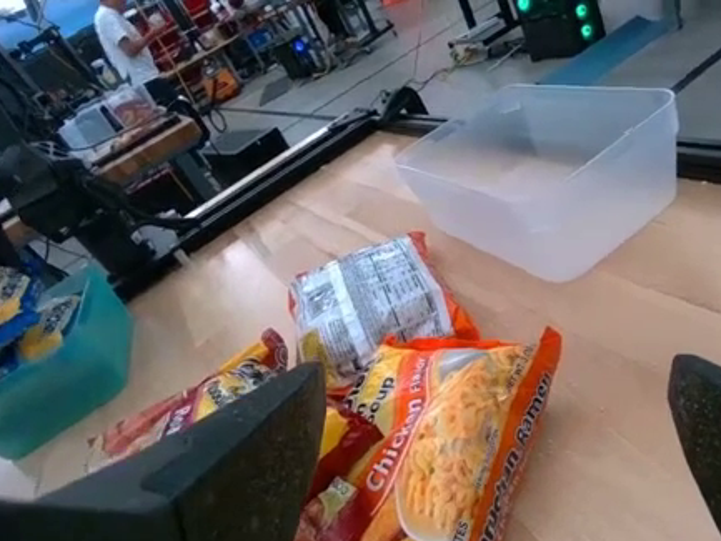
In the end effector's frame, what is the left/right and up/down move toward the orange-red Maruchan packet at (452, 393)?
0.7 centimeters to the left; 6.6 centimeters down
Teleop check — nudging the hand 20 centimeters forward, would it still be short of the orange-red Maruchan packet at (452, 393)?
no
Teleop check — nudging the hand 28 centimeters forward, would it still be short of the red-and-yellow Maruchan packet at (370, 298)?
no
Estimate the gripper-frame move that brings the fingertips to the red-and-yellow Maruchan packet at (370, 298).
5.6 centimeters to the left; 6.4 centimeters down; 22.0 centimeters forward
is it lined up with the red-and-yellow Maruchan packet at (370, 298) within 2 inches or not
no
